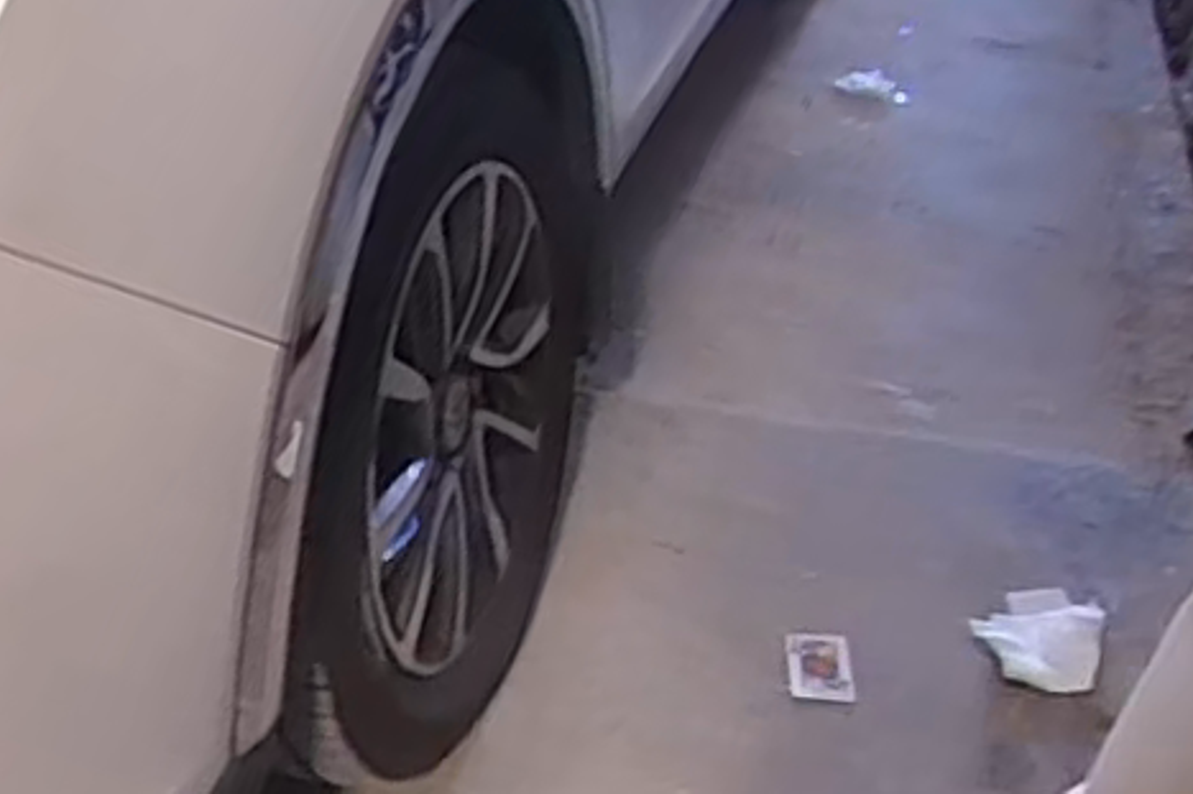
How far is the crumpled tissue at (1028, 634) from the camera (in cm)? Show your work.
Edge pixels: (968, 627), (1105, 627)
Actual size ~ 9.9 cm
Size in the image = 1105 - 968 = 137 px
Focal length ~ 1490 px
Distance from the camera = focal length * actual size / size in the image = 1490 * 9.9 / 137 = 107.7 cm
